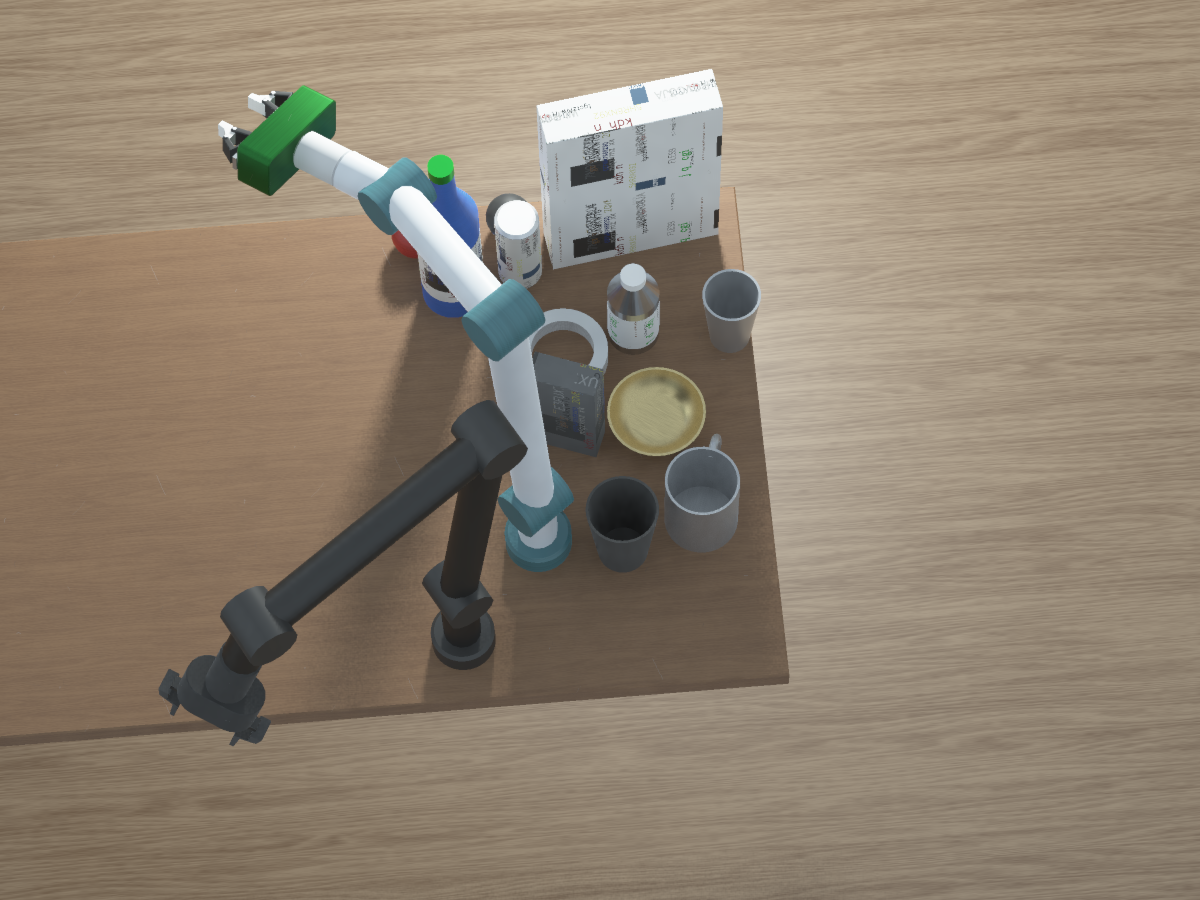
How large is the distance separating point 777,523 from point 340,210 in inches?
31.69

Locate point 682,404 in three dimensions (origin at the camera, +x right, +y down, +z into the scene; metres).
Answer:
(0.098, -0.054, 4.093)

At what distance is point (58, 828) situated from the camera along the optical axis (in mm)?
4624

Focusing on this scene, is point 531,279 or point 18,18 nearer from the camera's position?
point 531,279

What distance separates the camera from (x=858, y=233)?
4996 millimetres

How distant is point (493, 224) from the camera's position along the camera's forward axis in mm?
4161

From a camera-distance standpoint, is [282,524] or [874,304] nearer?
[282,524]

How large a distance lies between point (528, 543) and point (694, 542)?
0.19m

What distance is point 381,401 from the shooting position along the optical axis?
4107 millimetres

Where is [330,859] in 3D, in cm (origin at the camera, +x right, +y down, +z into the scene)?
(-36.1, 54.8, 460.0)

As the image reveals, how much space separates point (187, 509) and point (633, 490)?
53.4cm

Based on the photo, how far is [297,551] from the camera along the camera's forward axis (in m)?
4.03

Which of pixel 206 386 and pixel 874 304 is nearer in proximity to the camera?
pixel 206 386

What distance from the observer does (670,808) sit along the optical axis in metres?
4.62

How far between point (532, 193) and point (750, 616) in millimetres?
1223

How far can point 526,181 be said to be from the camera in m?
5.04

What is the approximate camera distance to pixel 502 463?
354.3cm
